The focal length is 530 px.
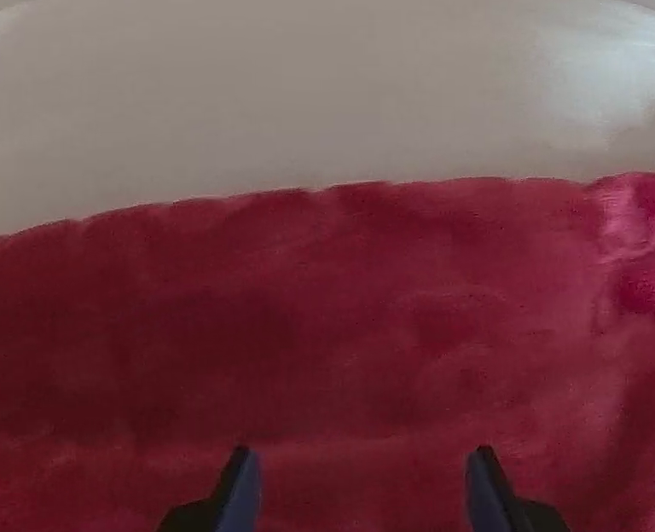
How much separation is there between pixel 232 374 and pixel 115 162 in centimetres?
12.0

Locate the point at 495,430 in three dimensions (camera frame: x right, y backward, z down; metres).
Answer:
(0.056, -0.166, 0.054)

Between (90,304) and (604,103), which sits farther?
(604,103)

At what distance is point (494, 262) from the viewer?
19.2cm

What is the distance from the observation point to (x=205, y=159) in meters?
0.223

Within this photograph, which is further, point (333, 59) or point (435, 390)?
point (333, 59)

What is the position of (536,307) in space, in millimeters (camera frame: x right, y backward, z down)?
(76, -183, 14)

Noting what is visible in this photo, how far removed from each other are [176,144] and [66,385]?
0.116 meters

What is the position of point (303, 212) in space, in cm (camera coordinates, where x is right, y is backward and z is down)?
(-0.9, -19.6, -2.0)

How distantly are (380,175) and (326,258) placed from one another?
5.3cm

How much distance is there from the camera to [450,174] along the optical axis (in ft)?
0.731

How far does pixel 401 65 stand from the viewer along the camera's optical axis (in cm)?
25.2

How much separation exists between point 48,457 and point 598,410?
0.195 meters

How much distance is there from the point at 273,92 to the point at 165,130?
5.3 cm

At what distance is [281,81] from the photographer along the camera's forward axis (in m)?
0.244

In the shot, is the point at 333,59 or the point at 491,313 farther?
the point at 333,59

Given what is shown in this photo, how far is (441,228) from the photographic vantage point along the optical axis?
19.8 centimetres

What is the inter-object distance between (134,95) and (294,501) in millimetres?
199

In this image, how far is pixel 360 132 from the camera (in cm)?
23.1

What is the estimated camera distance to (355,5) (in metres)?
0.276

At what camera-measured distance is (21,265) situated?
0.592 ft
